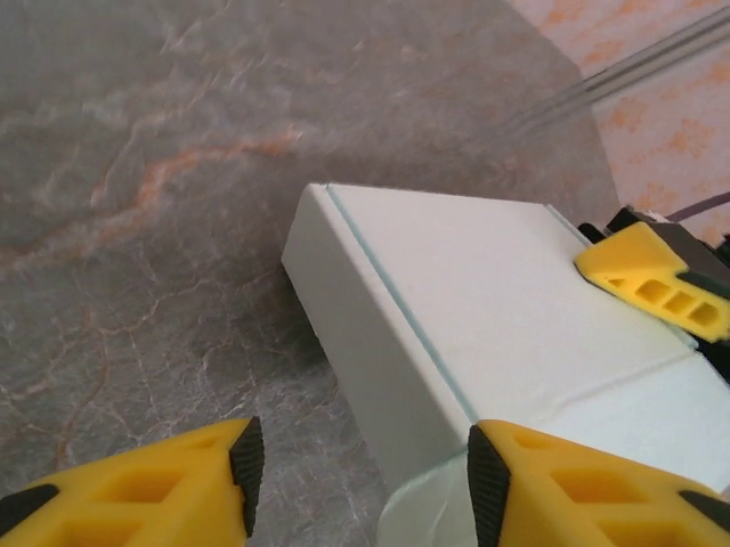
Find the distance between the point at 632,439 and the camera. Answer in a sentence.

The distance between the lens and the point at 632,439 is 13.7 centimetres.

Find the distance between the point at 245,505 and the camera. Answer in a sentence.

The distance between the lens and the point at 245,505 is 8.4 centimetres.

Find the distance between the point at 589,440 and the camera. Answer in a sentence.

The distance between the lens and the point at 589,440 is 12.8 centimetres.

